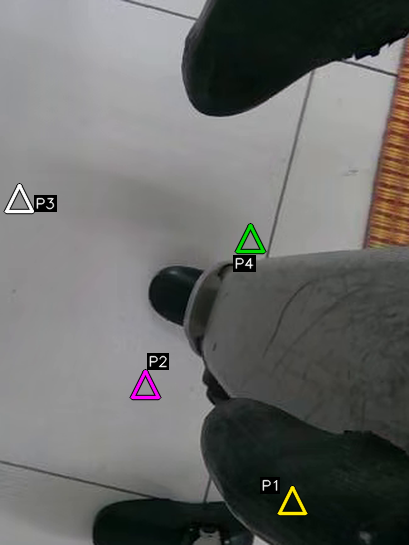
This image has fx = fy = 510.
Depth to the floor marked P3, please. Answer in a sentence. The depth at the floor marked P3 is 56 cm.
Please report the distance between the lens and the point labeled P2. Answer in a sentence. In camera coordinates, the point labeled P2 has a depth of 57 cm.
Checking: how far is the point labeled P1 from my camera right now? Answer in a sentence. Seen from the camera, the point labeled P1 lies at a depth of 7 cm.
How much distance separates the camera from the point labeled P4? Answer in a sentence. The point labeled P4 is at a depth of 58 cm.
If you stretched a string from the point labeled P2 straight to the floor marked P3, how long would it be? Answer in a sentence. The straight-line distance between the point labeled P2 and the floor marked P3 is 25 cm.
